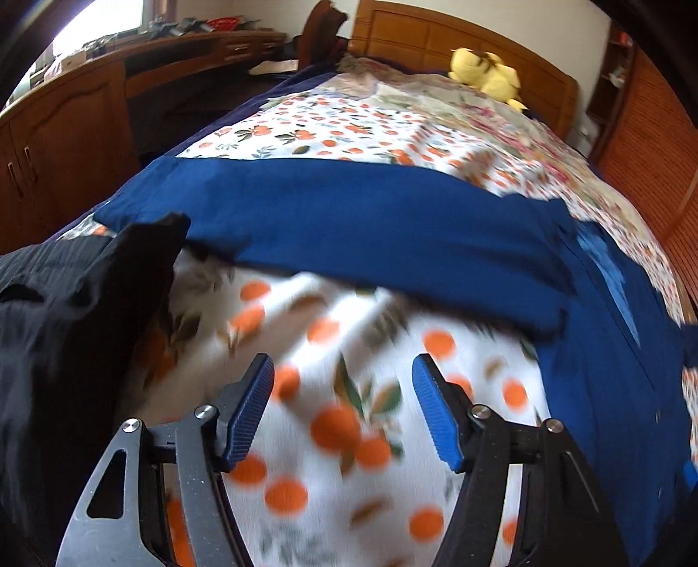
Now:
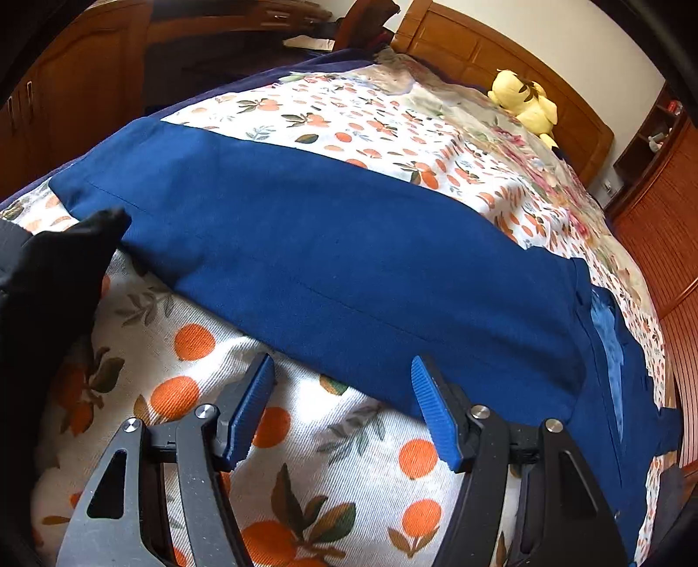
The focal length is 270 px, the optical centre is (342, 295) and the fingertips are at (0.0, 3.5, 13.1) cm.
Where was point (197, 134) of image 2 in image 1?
[214, 162]
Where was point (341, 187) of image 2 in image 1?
[338, 177]
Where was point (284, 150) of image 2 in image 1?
[286, 161]
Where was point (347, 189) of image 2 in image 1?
[343, 178]
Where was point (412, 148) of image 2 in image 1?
[387, 140]
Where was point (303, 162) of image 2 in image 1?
[304, 166]
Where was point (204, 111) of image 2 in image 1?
[210, 145]
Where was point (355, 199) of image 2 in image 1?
[351, 183]
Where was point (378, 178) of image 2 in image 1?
[364, 166]
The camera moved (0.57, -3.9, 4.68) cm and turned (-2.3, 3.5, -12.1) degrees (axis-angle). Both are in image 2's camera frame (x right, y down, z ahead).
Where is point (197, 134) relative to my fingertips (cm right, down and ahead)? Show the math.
Same point in image 1: (214, 162)
Lens distortion: too large to triangulate
Depth by eye ≈ 14.0 cm
Right of the camera ≈ -9.8 cm
Down from the camera ≈ -10.9 cm
From the fingertips = (right, down, depth) - fingertips = (-9.8, -10.9, 14.0) - (0.0, 3.5, 13.1) = (-9.8, -14.4, 0.9) cm
Would closing now pinch that exact spot? no
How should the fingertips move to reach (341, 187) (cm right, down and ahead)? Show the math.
Same point in image 1: (338, 177)
Lens distortion: too large to triangulate
Depth by eye ≈ 13.8 cm
Right of the camera ≈ 0.0 cm
Down from the camera ≈ -5.9 cm
From the fingertips = (right, down, depth) - fingertips = (0.0, -5.9, 13.8) - (0.0, 3.5, 13.1) = (0.0, -9.4, 0.7) cm
Would closing now pinch that exact spot? no
